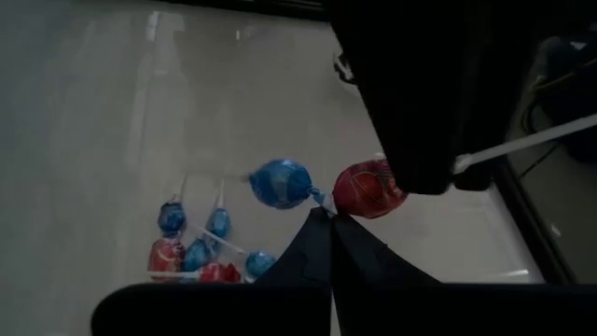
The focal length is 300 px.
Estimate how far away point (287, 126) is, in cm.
35.4
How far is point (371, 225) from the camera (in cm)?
31.2
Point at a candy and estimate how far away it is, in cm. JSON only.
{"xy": [166, 256], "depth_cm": 22.9}
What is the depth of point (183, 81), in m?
0.351
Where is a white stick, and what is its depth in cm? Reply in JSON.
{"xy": [467, 160], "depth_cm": 9.2}
